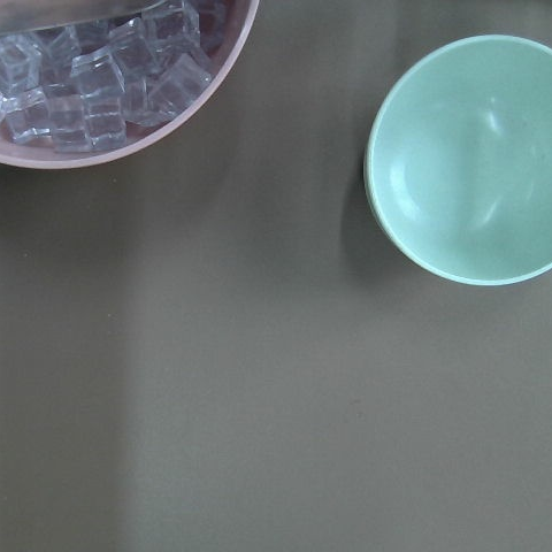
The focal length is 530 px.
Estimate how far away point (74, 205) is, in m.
0.347
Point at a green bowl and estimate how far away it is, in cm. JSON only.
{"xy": [470, 161], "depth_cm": 34.2}
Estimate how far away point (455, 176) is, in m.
0.343
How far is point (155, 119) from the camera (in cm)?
28.6
